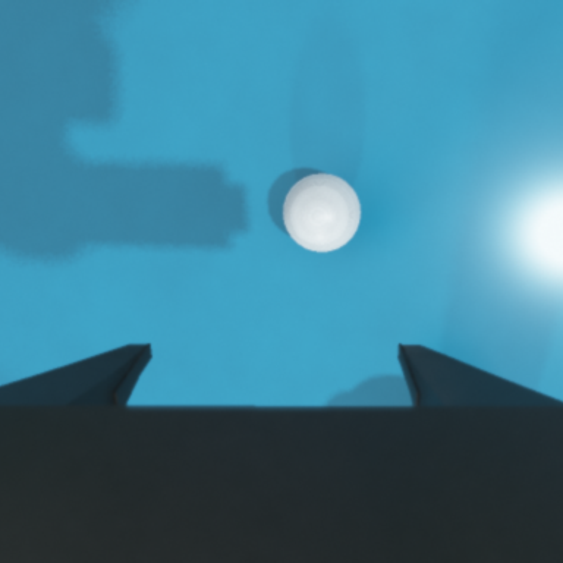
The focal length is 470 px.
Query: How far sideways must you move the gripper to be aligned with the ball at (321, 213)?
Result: Right 1.4 centimeters.
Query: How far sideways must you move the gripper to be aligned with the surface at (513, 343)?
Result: Right 13.3 centimeters.
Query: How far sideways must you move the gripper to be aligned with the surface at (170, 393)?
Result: Left 8.8 centimeters.
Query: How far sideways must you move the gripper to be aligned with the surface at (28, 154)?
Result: Left 16.9 centimeters.
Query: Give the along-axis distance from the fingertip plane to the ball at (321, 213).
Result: ~12.9 centimeters.
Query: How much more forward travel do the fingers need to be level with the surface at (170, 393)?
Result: ~16.8 centimeters.
